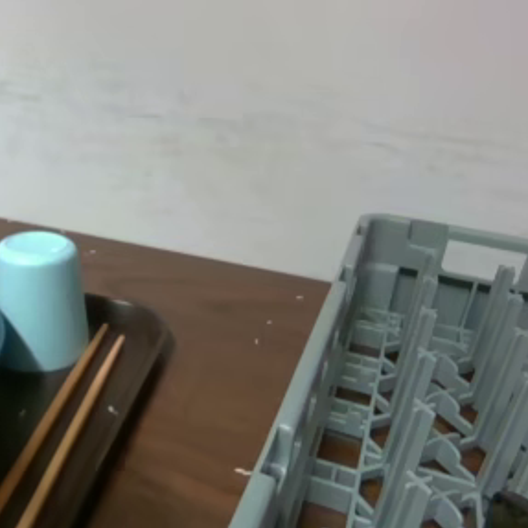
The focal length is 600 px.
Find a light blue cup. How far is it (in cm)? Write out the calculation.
Location: (39, 297)
Opposite edges: (30, 232), (47, 370)
Size in the image = √((47 - 30)² + (370 - 232)²) = 139 px
Physical size ≈ 10.0 cm
Depth = focal length × physical size / size in the image = 600 × 10.0 / 139 = 43.2 cm
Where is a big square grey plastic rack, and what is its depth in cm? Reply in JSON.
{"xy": [497, 383], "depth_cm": 36.4}
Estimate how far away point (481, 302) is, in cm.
47.8
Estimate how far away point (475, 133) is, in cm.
51.6
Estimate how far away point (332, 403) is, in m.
0.402
